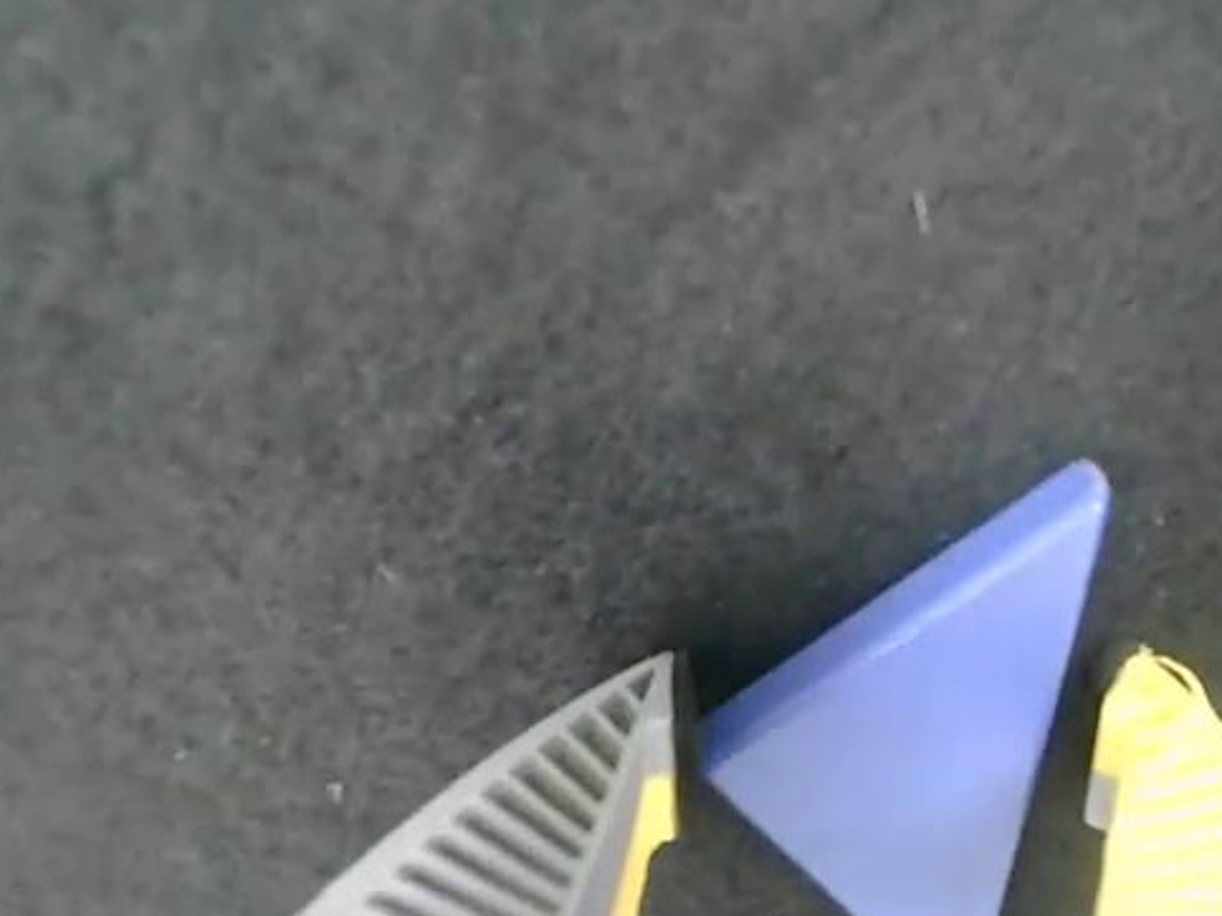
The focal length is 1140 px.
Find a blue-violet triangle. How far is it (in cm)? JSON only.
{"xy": [912, 767], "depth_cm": 11.2}
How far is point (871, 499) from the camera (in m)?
0.111
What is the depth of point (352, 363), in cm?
10.5
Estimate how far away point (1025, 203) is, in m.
0.100
